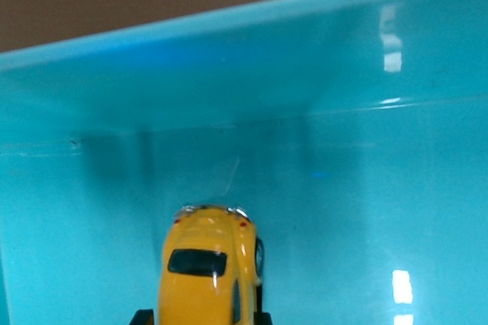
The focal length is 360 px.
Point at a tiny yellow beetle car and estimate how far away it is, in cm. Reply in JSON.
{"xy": [207, 313], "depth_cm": 14.1}
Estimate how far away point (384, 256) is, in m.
0.167
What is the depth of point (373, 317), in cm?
17.1
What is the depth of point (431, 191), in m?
0.158
